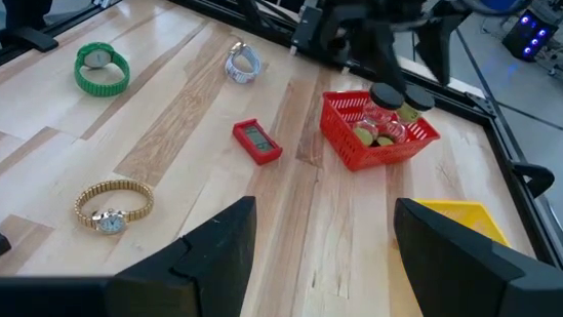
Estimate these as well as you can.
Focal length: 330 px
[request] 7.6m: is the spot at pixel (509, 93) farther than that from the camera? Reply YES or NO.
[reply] NO
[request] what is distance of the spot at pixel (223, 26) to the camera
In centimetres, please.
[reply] 62.5cm
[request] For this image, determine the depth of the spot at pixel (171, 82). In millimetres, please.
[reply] 470mm
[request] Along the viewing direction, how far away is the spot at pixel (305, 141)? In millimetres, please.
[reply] 467mm
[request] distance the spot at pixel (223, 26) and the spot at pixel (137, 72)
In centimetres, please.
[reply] 22.5cm
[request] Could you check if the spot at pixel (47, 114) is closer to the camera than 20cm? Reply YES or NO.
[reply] NO
